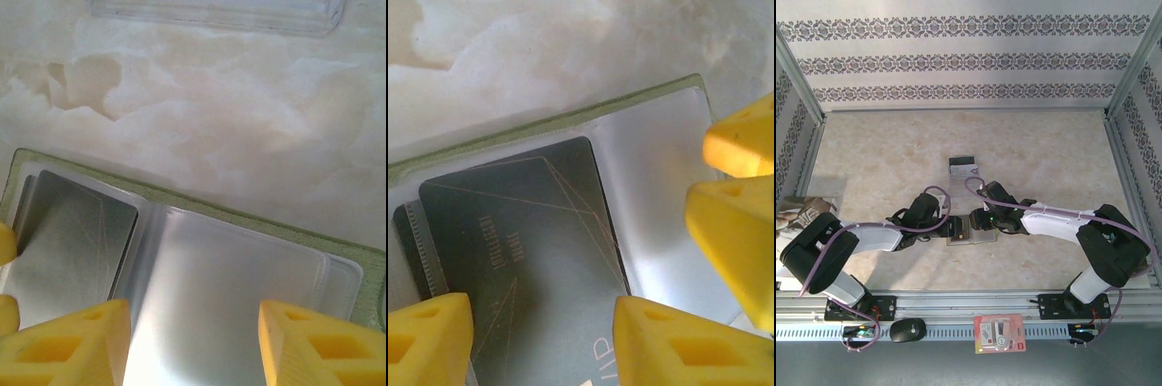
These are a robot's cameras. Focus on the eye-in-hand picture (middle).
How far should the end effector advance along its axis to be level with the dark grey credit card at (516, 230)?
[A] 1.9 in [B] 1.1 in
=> B
